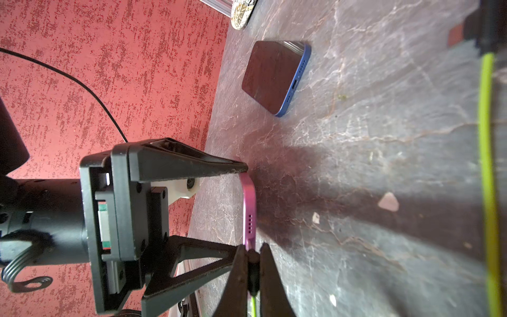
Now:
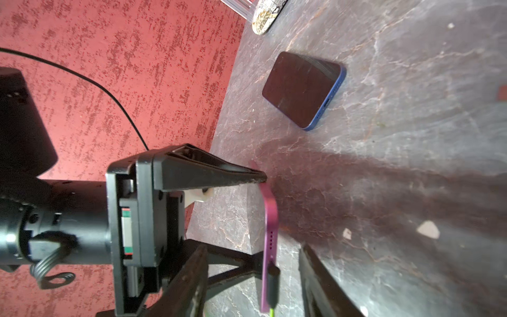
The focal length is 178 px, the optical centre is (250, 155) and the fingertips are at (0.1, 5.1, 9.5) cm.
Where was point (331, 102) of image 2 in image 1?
[298, 83]
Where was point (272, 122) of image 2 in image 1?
[252, 114]
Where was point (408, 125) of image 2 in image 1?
[366, 93]
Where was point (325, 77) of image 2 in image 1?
[292, 56]
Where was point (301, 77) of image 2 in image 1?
[272, 63]
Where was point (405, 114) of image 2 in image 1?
[364, 81]
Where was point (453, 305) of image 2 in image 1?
[414, 283]
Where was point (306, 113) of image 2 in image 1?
[277, 98]
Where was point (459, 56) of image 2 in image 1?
[411, 7]
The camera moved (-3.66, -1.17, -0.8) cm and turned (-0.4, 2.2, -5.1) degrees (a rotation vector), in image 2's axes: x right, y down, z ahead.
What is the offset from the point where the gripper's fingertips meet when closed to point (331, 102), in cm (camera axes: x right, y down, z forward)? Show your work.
In image 1: (298, 83)
Lens distortion: small
With the camera's turn undone = (298, 83) rotated by (0.4, -2.2, 5.1) degrees = (297, 87)
Disparity in x = 297 - 331 = -34 px
Pixels from centre = 297 - 250 = 47 px
Depth = (focal length · move right - pixels from centre · move ahead) / disparity = (178 · (-3.66) - 47 · (-0.8)) / (-34) = (-651.48 - (-37.6)) / (-34) = -613.88 / (-34) = 18.1 cm
Right of the camera ≈ 8.2 cm
Down from the camera ≈ -4.9 cm
Offset = (right, down, depth) - fingertips = (8.2, -4.9, 18.1) - (0.1, 5.1, 9.5) = (8.1, -10.0, 8.6) cm
Between the fingers? no
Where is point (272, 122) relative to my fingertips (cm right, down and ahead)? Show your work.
In image 1: (252, 114)
Lens distortion: small
With the camera's turn undone = (252, 114) rotated by (0.4, -2.2, 5.1) degrees = (249, 113)
Disparity in x = 249 - 272 = -23 px
Pixels from centre = 249 - 250 = -1 px
Depth = (focal length · move right - pixels from centre · move ahead) / disparity = (178 · (-3.66) - (-1) · (-0.8)) / (-23) = (-651.48 - 0.8) / (-23) = -652.28 / (-23) = 28.4 cm
Right of the camera ≈ 3.5 cm
Down from the camera ≈ -4.8 cm
Offset = (right, down, depth) - fingertips = (3.5, -4.8, 28.4) - (0.1, 5.1, 9.5) = (3.4, -9.9, 18.9) cm
Between the fingers? no
